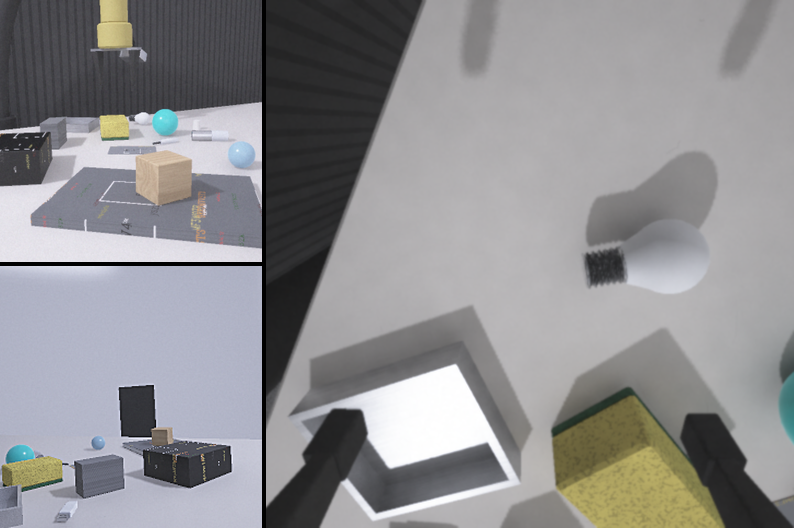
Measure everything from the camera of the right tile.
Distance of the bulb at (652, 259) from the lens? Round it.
About 14 cm from the camera.
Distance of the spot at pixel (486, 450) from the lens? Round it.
About 21 cm from the camera.
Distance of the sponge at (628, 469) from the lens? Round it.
About 17 cm from the camera.
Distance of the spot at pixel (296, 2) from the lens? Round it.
About 32 cm from the camera.
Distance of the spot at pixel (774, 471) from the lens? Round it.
About 23 cm from the camera.
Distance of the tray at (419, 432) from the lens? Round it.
About 21 cm from the camera.
